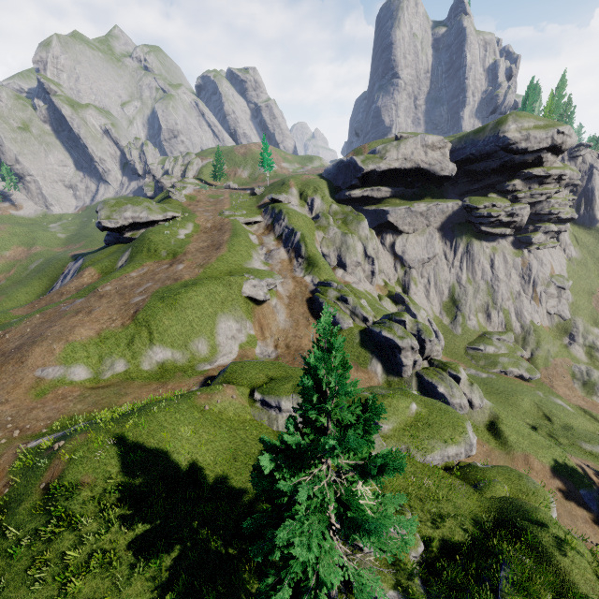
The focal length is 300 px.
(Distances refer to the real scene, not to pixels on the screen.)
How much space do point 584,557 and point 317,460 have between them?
49.0ft

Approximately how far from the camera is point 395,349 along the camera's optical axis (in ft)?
106

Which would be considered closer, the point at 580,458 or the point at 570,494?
the point at 570,494

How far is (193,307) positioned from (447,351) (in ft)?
157

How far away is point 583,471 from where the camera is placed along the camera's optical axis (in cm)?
2772

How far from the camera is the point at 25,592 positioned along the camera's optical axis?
11.5 m

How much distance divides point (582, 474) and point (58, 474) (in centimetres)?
4073

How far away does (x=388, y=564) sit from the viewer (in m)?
12.9

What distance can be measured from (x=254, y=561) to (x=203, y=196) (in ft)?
214

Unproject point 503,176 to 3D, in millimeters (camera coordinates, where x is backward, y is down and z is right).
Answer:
(-61219, -25157, 41610)

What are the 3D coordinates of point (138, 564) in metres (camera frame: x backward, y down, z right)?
(-12.27, 10.87, -6.62)

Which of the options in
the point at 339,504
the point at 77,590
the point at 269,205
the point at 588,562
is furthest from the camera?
the point at 269,205

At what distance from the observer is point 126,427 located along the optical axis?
1753cm

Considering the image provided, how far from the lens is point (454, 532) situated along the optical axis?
14.5m

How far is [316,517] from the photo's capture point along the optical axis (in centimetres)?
855

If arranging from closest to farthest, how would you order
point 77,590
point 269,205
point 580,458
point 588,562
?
point 77,590, point 588,562, point 580,458, point 269,205

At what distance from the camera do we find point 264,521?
9.41 meters

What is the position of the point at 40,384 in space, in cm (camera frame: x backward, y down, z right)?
(-2491, 704, -2152)

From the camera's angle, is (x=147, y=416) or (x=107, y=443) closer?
(x=107, y=443)

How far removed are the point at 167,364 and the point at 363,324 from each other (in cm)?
2197

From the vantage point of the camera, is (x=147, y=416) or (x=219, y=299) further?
(x=219, y=299)

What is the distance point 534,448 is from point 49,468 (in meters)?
37.7

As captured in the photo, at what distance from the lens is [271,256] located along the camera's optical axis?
153 feet
